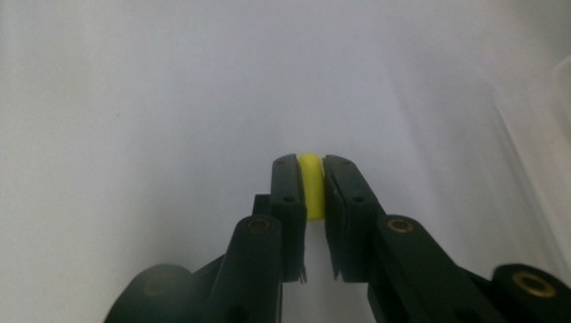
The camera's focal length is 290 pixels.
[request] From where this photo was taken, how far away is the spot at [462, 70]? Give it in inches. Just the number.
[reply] 5.0
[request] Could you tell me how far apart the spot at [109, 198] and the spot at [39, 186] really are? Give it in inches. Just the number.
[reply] 1.5
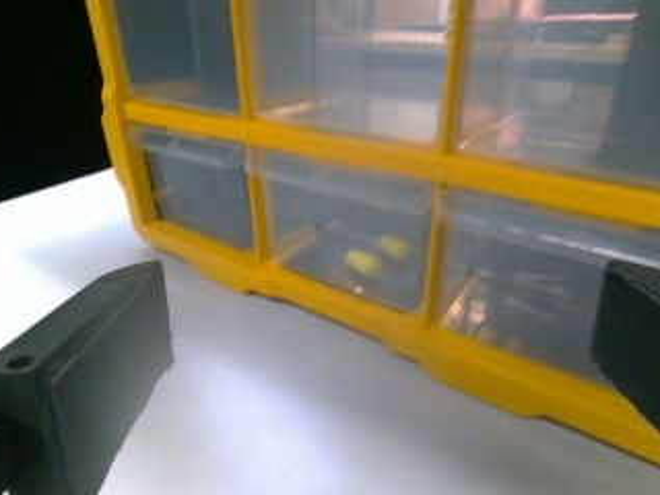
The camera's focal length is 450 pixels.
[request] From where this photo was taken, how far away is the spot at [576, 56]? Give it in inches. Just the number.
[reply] 6.2
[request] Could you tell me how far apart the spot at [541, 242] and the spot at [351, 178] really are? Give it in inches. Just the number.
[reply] 3.8
